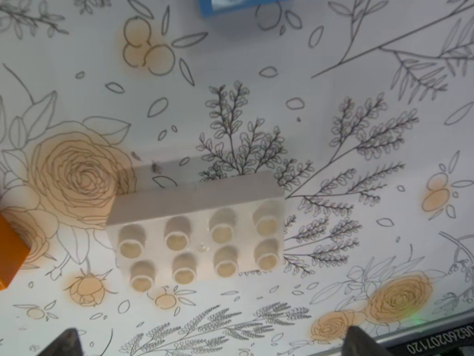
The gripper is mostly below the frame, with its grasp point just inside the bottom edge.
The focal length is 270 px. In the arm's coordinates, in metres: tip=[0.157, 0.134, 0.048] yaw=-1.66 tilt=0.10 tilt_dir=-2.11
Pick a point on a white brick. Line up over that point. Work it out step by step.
White brick: at (197, 236)
Spot straight below the gripper: (202, 257)
Gap right in the image ~ -0.002 m
Gap up in the image ~ 0.028 m
Image right, in the arm's axes = (cos(yaw), sin(yaw)) = (cos(-1.66), sin(-1.66)) = (-0.089, -0.996)
Image up, in the arm's axes = (-sin(yaw), cos(yaw)) = (0.996, -0.089)
Move = gap right * image right + gap up * image up = -0.002 * (-0.089, -0.996) + 0.028 * (0.996, -0.089) = (0.028, -0.001) m
Goal = tip + move = (0.157, 0.134) + (0.028, -0.001) = (0.185, 0.133) m
Length of the move = sqrt(0.028**2 + (-0.001)**2) = 0.028 m
Lined up already (within 0.02 m)? 0.028 >= 0.02, so no
